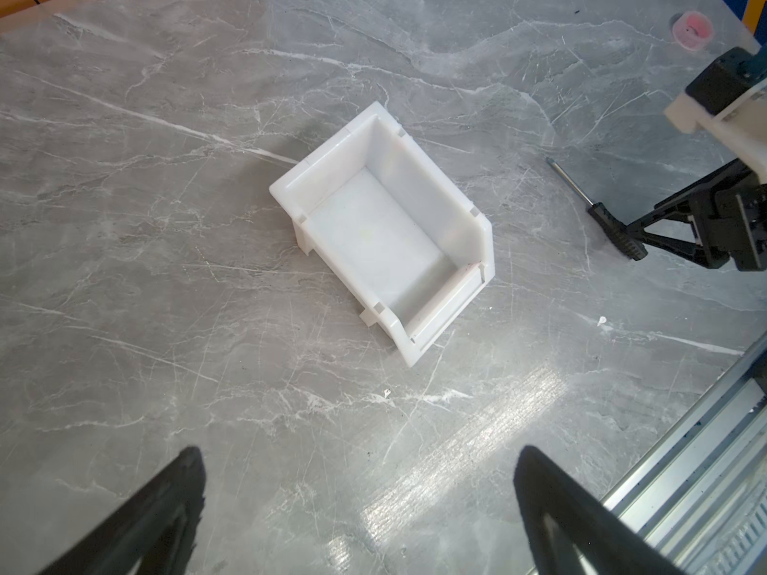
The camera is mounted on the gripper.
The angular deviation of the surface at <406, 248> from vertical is 88°.
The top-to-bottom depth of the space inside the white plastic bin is 2.9 inches.
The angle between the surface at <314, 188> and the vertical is 1°.
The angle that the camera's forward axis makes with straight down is 14°.
